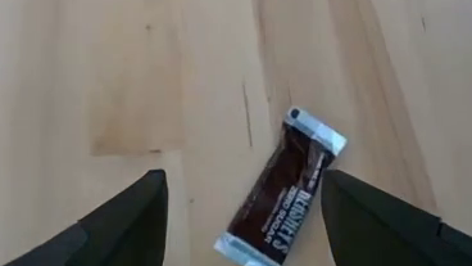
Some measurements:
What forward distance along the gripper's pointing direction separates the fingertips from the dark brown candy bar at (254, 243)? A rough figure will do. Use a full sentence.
Measured along the approach axis, the fingertips are short of the dark brown candy bar at (254, 243) by 6cm.
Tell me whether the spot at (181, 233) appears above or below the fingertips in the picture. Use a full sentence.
The spot at (181, 233) appears below the fingertips in the picture.
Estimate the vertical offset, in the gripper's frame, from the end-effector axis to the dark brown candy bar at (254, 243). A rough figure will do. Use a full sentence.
The up/down offset of the dark brown candy bar at (254, 243) from the tool axis, in the tool frame, is 6cm down.
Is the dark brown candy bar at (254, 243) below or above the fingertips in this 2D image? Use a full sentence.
The dark brown candy bar at (254, 243) appears below the fingertips in the 2D image.
